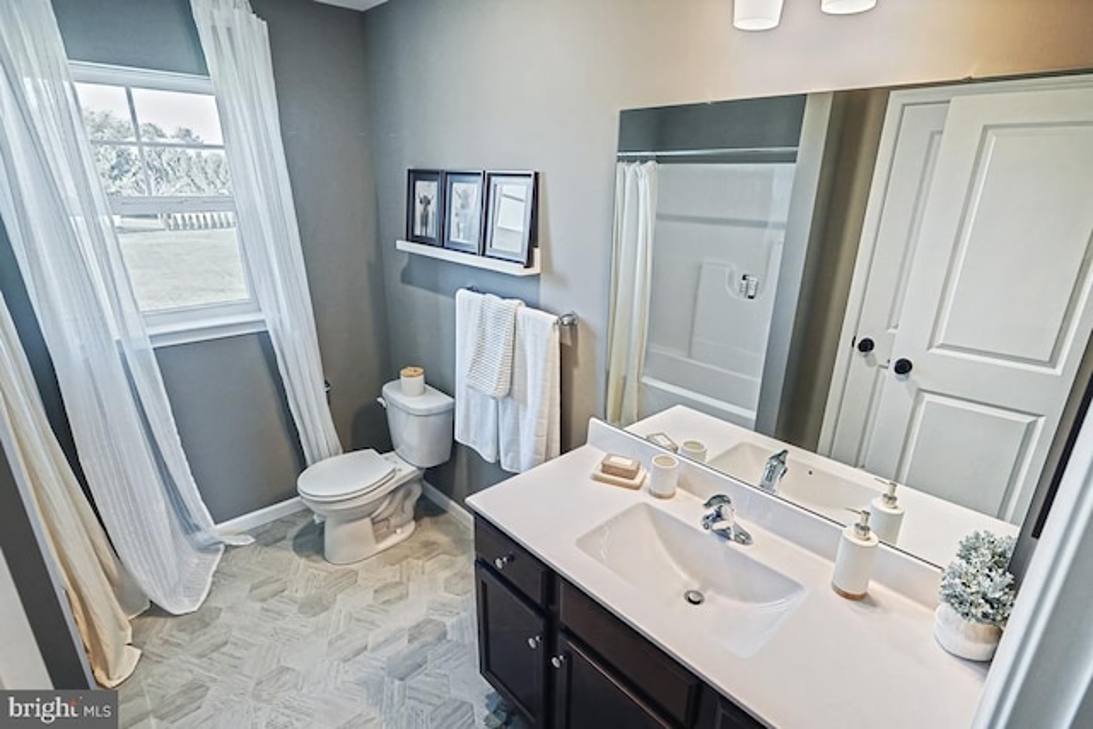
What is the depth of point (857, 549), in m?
1.15
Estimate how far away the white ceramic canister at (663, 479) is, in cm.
154.0
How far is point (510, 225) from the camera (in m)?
1.98
